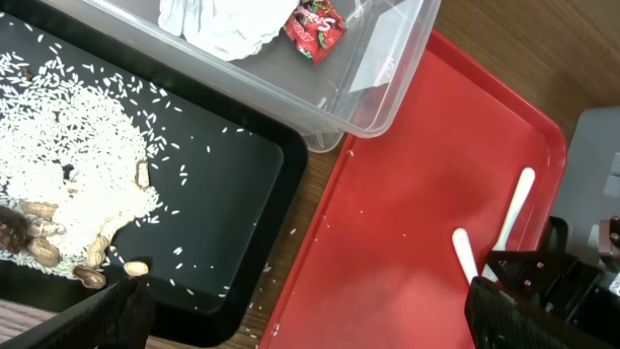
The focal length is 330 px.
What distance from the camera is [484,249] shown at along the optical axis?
15.65 inches

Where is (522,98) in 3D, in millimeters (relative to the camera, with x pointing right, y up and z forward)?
(255, 91, 393)

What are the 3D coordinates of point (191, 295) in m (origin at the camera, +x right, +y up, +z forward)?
(-0.102, -0.105, 0.283)

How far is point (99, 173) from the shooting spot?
0.838ft

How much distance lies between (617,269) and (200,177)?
0.37m

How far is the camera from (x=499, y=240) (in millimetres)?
402

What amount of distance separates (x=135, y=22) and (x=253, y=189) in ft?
0.53

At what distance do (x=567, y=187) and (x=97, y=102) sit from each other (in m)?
0.54

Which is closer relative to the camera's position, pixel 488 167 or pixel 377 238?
pixel 377 238

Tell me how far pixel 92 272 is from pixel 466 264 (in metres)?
0.37

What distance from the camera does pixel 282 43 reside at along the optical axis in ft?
0.99

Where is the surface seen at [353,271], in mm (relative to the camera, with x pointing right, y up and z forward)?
(44, -99, 336)

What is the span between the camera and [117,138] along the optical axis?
0.26m

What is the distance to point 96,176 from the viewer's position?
0.25 meters

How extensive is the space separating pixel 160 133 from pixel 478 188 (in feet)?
1.15

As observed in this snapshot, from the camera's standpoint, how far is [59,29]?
0.781ft

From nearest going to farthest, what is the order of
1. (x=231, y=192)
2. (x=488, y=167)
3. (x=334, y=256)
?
(x=231, y=192)
(x=334, y=256)
(x=488, y=167)

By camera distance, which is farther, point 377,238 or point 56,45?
point 377,238

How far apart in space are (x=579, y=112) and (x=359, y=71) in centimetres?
37.2

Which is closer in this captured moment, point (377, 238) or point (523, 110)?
point (377, 238)

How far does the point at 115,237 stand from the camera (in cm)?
26.2

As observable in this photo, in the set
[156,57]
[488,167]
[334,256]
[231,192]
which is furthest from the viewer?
[488,167]

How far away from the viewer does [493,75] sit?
1.237ft
